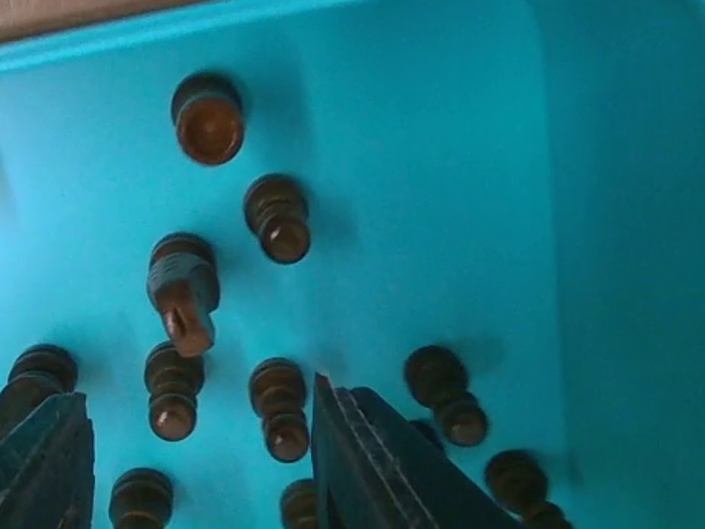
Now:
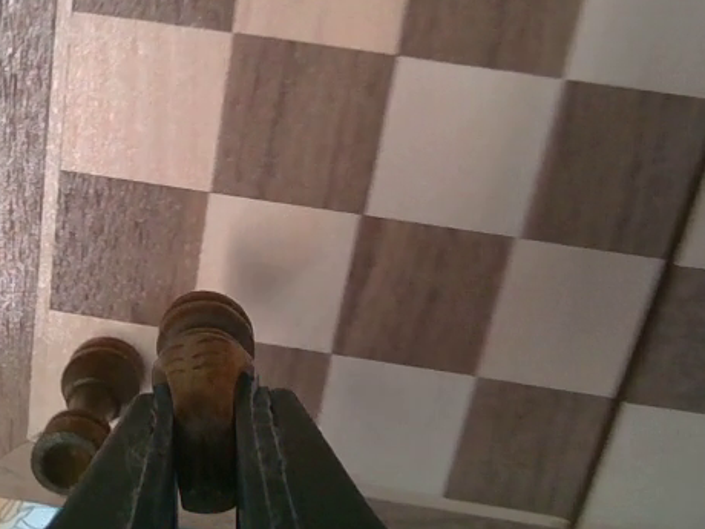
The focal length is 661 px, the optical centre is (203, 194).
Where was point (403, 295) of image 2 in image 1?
out of view
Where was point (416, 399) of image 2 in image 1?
out of view
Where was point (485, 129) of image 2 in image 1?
out of view
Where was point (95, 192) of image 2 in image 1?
out of view
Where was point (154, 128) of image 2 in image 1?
out of view
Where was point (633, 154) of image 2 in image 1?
out of view
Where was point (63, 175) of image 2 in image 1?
out of view
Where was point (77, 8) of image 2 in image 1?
out of view
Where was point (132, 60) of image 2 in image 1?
out of view
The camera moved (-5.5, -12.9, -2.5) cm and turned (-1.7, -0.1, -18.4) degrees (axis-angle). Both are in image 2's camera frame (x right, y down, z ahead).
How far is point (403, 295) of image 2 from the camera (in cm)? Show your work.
Match in image 1: out of view, so can't triangulate
Estimated depth ≈ 13.2 cm
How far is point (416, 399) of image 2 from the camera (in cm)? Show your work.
Match in image 1: out of view, so can't triangulate
Estimated depth ≈ 13.8 cm
